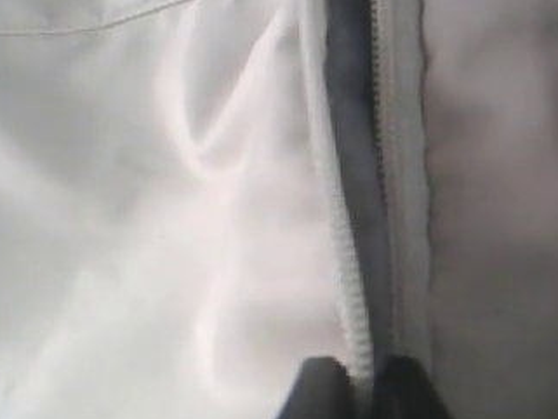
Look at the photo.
- What depth does the camera see pixel (352,143) at? [m]
- Roughly 0.142 meters from the viewpoint.
- Where along the depth axis is pixel (18,127), counting from the camera? [m]
- Maybe 0.335 meters.
- in the picture how much farther away pixel (89,98) is than pixel (475,37)
[m]
- My estimate is 0.173 meters.
- What's the range from the camera to pixel (49,117)? [m]
- 0.333 meters from the camera.
- Of pixel (32,44) and pixel (482,152), which lies nearer to the camera?
- Pixel (482,152) is nearer.
- Estimate the real-world distance between pixel (352,143) and pixel (89,98). [m]
- That's roughly 0.209 meters.
